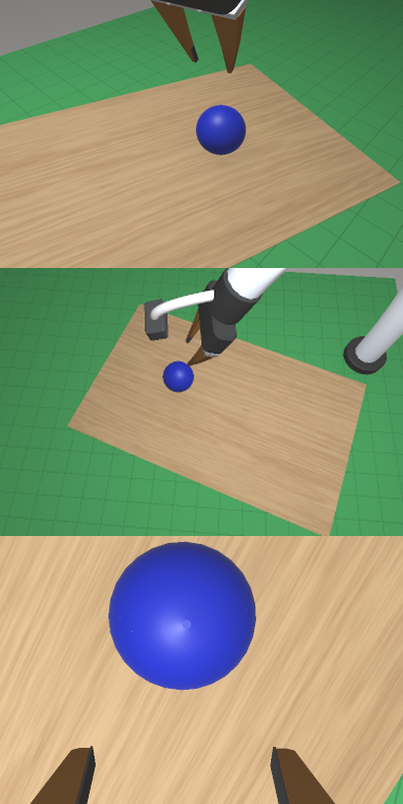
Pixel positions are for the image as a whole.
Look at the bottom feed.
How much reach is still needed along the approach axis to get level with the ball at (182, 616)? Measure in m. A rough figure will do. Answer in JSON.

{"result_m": 0.08}

